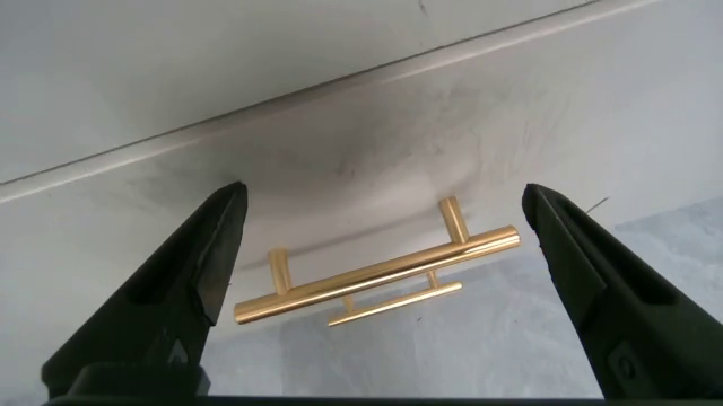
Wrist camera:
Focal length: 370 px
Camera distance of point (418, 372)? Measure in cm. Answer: That's 59.5 cm.
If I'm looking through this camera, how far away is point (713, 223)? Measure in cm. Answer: The camera is 59.6 cm from point (713, 223).
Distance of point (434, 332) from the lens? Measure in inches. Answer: Somewhere near 24.1 in.
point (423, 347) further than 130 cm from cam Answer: No
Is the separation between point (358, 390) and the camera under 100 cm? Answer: Yes
